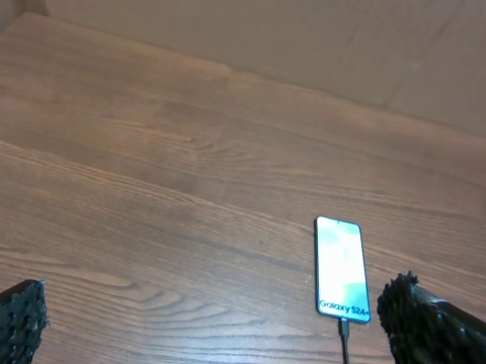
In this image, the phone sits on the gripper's right.
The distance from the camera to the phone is 18.8 inches.
